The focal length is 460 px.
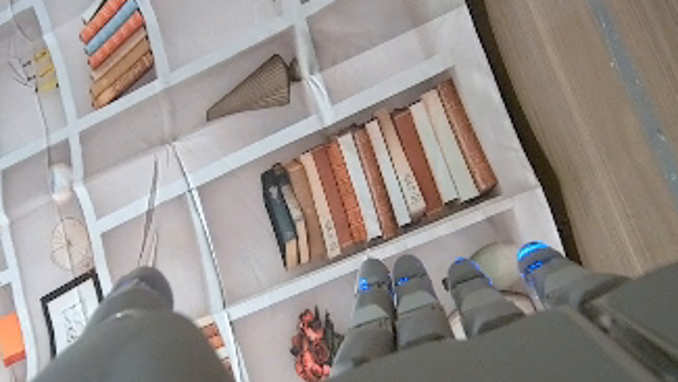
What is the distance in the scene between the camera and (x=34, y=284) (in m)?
0.617

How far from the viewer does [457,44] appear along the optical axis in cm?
55.3

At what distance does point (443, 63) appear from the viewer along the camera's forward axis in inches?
21.87

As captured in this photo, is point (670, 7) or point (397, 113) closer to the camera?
point (670, 7)

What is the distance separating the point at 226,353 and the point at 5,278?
0.361 m

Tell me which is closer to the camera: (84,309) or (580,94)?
(580,94)

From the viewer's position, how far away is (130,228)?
23.84 inches

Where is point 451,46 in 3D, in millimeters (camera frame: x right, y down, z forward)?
(126, -150, 554)

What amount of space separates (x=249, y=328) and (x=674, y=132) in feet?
1.450

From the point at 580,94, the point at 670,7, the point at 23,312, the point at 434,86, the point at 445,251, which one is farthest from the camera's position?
the point at 23,312

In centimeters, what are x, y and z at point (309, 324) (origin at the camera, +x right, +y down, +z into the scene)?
(-3.7, 14.7, 53.9)

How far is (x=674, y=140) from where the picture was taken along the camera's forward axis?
0.945 feet

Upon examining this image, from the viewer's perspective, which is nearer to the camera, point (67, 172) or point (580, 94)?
point (580, 94)

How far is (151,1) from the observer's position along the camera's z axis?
0.664m

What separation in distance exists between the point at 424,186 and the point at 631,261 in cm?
20.8

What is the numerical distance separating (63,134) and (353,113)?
430 mm

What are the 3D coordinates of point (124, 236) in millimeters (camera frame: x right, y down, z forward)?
(-294, 58, 605)

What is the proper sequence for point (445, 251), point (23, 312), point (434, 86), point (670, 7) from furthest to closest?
1. point (23, 312)
2. point (434, 86)
3. point (445, 251)
4. point (670, 7)

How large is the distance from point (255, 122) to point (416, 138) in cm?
20.2

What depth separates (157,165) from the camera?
1.994ft

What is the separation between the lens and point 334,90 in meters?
0.576

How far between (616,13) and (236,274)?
440 millimetres

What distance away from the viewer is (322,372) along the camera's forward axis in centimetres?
53.0
